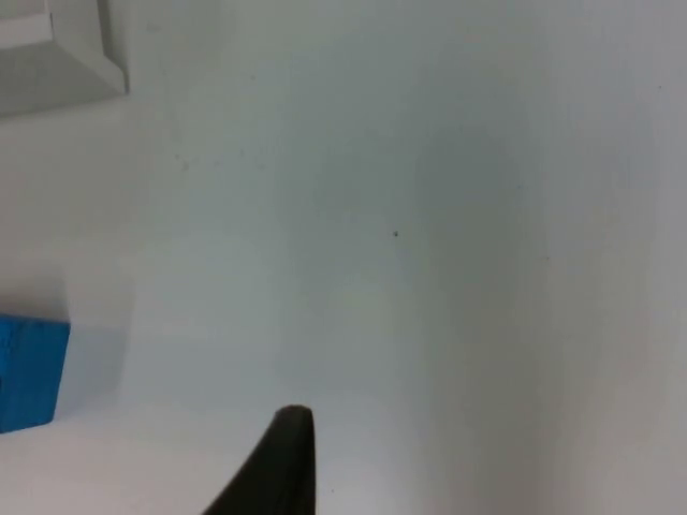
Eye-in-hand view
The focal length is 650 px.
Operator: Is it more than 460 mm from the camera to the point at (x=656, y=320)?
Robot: No
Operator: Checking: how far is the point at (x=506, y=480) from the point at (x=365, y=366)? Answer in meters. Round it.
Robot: 0.08 m
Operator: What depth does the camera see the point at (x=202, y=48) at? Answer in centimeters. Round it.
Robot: 35 cm
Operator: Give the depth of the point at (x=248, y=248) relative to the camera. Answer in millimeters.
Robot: 334 mm
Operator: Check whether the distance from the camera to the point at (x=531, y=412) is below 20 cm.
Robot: No
